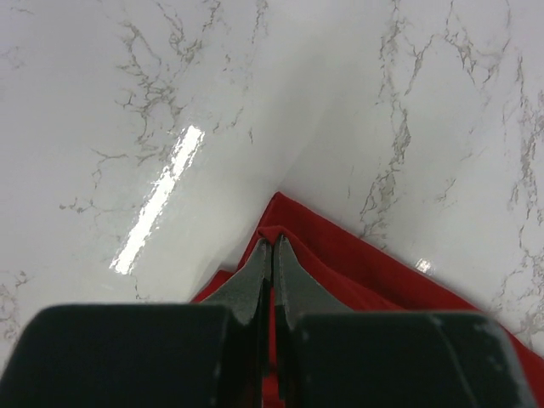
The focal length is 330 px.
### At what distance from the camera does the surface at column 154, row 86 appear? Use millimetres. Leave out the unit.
191

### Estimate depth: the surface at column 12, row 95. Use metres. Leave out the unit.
0.184

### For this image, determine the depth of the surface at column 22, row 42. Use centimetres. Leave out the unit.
17.9

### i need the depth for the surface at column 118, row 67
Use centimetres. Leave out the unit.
18.7

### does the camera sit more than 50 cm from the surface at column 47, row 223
No

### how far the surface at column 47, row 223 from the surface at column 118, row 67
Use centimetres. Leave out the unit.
10.4

